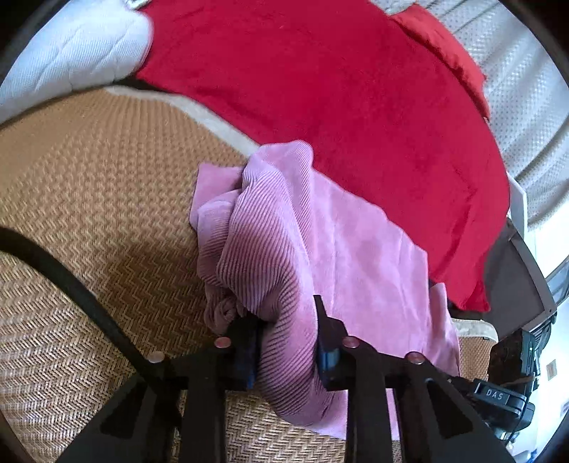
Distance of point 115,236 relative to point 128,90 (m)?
That's roughly 0.317 metres.

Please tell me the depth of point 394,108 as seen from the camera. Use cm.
Somewhere near 35.5 centimetres.

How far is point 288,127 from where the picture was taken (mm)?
It's about 335 millimetres away.

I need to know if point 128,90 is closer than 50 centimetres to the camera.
yes

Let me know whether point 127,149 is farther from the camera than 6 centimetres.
yes

